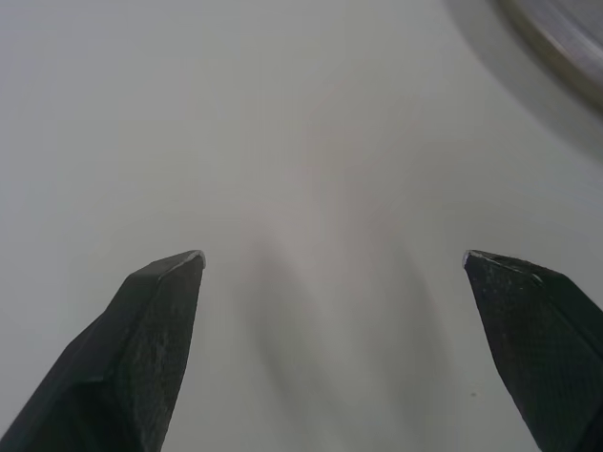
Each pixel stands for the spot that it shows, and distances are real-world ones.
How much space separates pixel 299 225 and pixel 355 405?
0.216ft

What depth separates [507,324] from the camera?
0.266 feet

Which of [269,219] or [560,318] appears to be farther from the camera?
[269,219]

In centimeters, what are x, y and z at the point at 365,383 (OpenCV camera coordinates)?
(2.2, 5.4, 12.7)

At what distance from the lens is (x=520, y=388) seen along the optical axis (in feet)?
0.25

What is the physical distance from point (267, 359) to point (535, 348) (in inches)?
3.48

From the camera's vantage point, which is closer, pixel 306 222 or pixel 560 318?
pixel 560 318

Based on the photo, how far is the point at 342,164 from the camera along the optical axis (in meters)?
0.14

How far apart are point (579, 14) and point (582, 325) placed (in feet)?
0.41

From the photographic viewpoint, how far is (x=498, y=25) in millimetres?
139

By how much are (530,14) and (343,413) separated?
149 millimetres

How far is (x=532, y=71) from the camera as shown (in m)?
0.13

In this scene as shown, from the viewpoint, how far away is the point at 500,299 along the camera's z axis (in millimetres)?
84

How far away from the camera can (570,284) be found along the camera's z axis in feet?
0.23

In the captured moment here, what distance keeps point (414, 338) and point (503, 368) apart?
0.04m

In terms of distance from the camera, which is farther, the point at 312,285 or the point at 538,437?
the point at 312,285

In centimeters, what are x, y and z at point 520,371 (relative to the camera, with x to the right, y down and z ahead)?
(4.5, 3.0, 7.6)

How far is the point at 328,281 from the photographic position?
0.14m

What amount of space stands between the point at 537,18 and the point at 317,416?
155mm

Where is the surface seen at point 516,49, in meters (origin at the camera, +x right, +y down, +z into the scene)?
(0.080, -0.066, 0.137)

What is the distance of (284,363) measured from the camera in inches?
5.23
